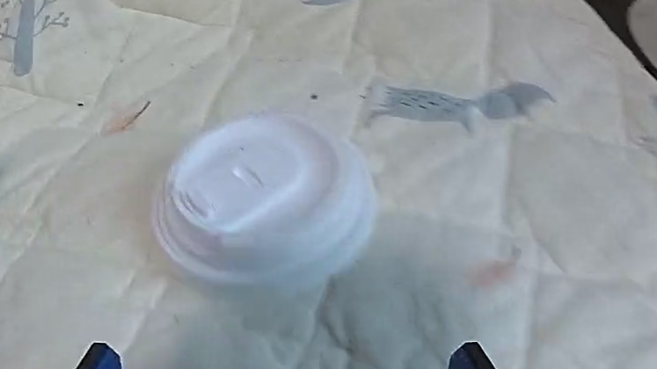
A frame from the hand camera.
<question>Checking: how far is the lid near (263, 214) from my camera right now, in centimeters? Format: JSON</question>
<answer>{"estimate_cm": 20.1}</answer>
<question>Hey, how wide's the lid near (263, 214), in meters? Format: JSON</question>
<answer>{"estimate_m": 0.089}</answer>
